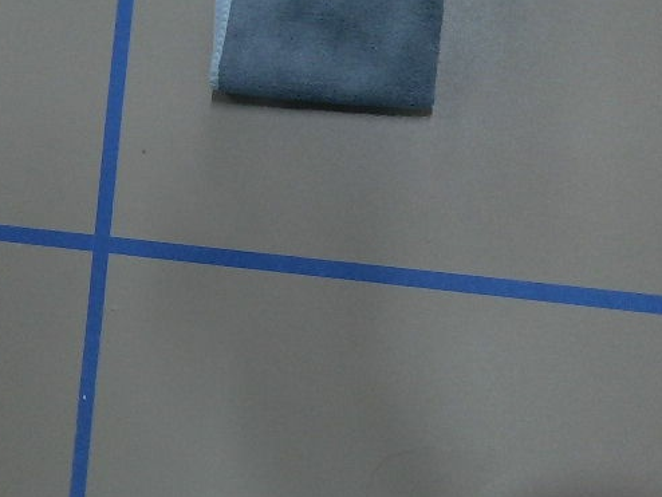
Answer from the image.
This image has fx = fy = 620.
The camera sees point 622,239 at a depth of 0.34 m.
From point 417,264 to point 479,326 it is 0.05 m.
Point 479,326 has a depth from the camera of 0.34 m.
